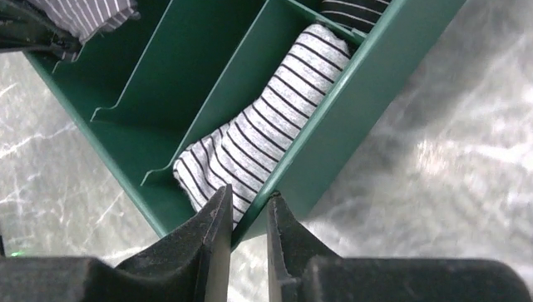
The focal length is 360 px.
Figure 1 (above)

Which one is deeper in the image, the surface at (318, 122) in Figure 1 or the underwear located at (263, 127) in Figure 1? The underwear located at (263, 127) in Figure 1
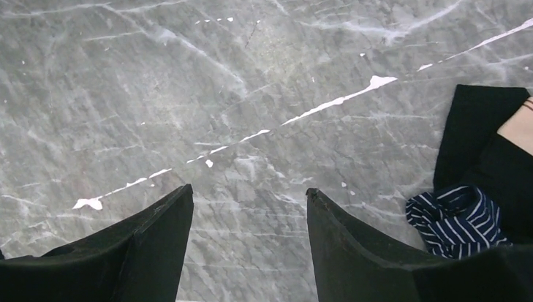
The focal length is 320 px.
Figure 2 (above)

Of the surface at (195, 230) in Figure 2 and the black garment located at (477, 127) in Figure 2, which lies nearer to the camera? The black garment located at (477, 127) in Figure 2
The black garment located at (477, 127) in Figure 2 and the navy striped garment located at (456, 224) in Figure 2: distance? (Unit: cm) 8.2 cm
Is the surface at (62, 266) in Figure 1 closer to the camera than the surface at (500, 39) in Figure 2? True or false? True
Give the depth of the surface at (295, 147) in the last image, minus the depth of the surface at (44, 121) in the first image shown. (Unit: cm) -10.9 cm
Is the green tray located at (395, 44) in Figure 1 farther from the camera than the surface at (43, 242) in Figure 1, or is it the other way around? The surface at (43, 242) in Figure 1
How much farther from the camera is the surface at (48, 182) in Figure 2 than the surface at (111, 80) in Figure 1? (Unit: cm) 5.7 cm
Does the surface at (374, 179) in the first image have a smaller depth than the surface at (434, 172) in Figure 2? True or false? True
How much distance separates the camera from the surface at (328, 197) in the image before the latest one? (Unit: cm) 21.3 cm
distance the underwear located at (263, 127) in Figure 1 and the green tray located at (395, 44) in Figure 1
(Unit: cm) 6.7 cm
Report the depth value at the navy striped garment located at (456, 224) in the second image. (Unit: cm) 23.1 cm
